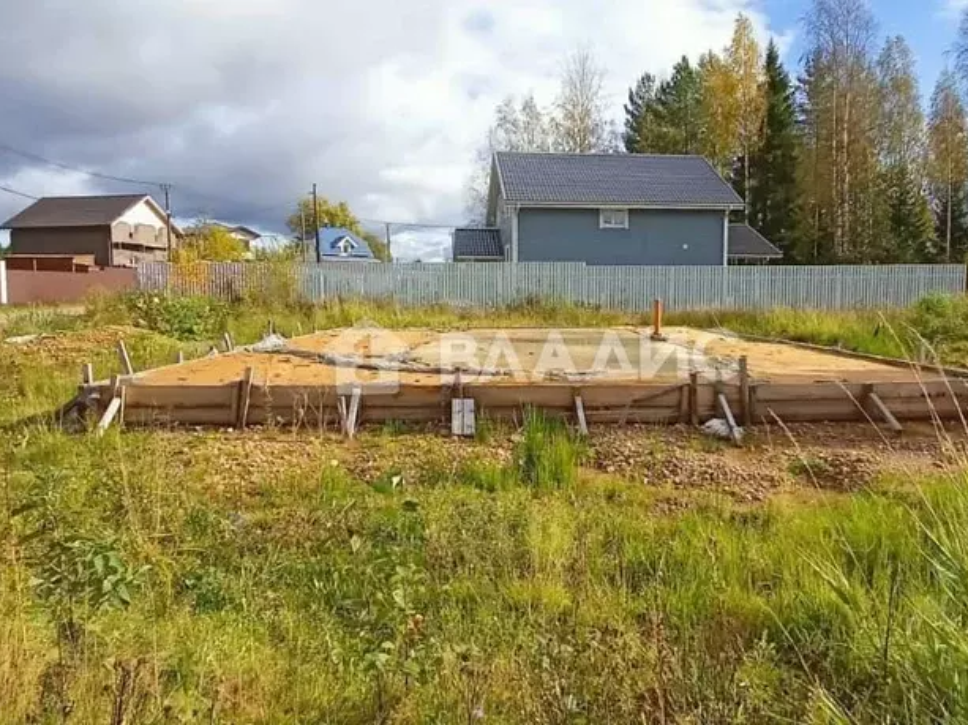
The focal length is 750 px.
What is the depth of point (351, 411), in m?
5.70
